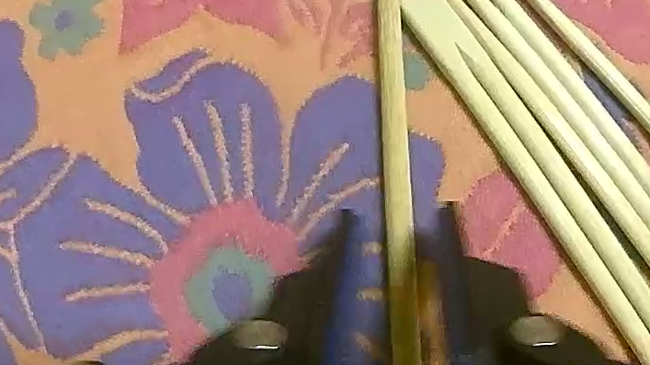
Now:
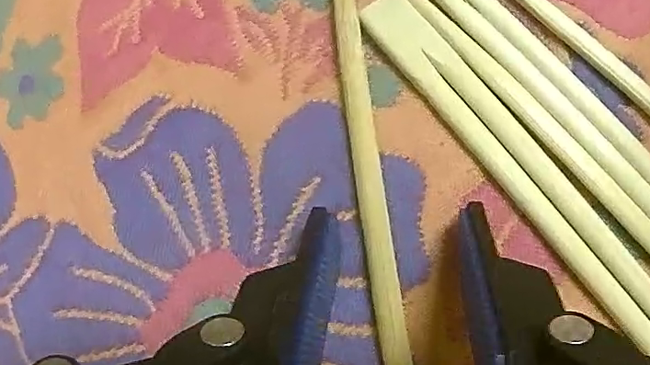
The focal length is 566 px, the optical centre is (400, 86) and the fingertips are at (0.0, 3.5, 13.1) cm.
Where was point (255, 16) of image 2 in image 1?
out of view
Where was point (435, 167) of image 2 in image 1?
[455, 150]
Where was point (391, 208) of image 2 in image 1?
[413, 181]
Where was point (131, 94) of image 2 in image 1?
[171, 43]
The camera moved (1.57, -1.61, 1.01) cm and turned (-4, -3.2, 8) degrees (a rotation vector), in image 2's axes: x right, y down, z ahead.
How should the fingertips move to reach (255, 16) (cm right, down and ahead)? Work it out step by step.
Match in image 1: out of view, so can't triangulate
Depth by eye ≈ 15.2 cm
Right of the camera ≈ -4.0 cm
Down from the camera ≈ -2.0 cm
Offset = (right, down, depth) − fingertips = (-4.0, -2.0, 15.2) − (0.0, 3.5, 13.1) = (-4.0, -5.5, 2.1) cm
Would the fingertips close on that exact spot? no
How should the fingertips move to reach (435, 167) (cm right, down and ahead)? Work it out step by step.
Match in image 1: (455, 150)
Lens distortion: small
With the camera's turn undone = (455, 150) rotated by (4, 3.2, -8) degrees = (492, 100)
Parallax in y = 100 − 167 = -67 px
Pixels from centre = 100 − 86 = 14 px
Depth = (focal length × move down − pixels from centre × move ahead) ÷ parallax = (566 × (-1.61) − 14 × 1.01) ÷ (-67) = (-911.26 − 14.14) ÷ (-67) = -925.4 ÷ (-67) = 13.8 cm
Right of the camera = (x − centre x) × depth ÷ focal length = (435 − 400) × 13.8 ÷ 566 = 0.9 cm
Down from the camera = (y − centre y) × depth ÷ focal length = (167 − 86) × 13.8 ÷ 566 = 2.0 cm
Offset = (right, down, depth) − fingertips = (0.9, 2.0, 13.8) − (0.0, 3.5, 13.1) = (0.9, -1.5, 0.7) cm
Would the fingertips close on that exact spot? maybe
